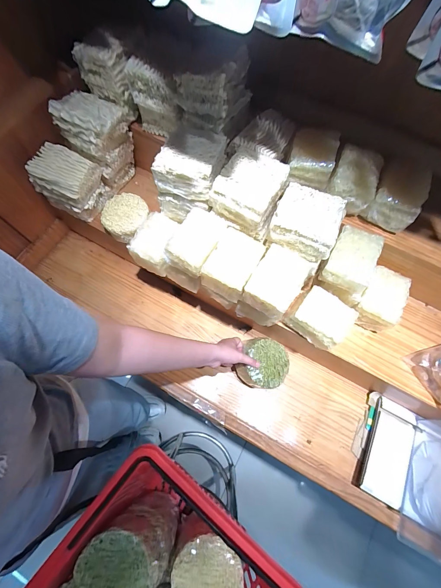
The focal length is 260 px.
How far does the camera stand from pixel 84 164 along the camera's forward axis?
0.593 metres

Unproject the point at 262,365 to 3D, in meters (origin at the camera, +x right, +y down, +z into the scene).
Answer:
(0.097, 0.166, 0.606)

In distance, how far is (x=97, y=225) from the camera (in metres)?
0.688

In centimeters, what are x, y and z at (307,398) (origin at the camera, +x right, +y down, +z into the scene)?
(22.7, 27.4, 68.7)

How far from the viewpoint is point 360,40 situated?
0.300m

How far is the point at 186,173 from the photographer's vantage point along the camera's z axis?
486mm

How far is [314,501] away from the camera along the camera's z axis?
3.751ft

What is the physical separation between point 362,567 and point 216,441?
0.769 m

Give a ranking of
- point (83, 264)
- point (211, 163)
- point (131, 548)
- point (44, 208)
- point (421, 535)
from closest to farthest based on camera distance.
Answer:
point (131, 548), point (211, 163), point (421, 535), point (44, 208), point (83, 264)

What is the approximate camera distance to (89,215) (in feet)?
2.211

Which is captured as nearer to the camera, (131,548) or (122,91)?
(131,548)

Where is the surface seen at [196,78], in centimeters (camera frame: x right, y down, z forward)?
(-4.4, -38.5, 47.0)

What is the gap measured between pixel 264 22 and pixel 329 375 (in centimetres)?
70.8

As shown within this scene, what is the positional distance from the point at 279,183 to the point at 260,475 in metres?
1.232

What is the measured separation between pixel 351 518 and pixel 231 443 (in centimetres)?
57.3

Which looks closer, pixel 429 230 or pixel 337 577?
pixel 429 230

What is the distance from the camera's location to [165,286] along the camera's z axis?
2.579 feet

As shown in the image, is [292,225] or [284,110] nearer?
[292,225]

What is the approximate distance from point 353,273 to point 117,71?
63.8 cm

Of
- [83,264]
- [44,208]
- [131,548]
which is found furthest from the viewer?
[83,264]

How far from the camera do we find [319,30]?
30.4 centimetres

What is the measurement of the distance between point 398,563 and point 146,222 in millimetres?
1600

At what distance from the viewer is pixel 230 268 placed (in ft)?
1.598
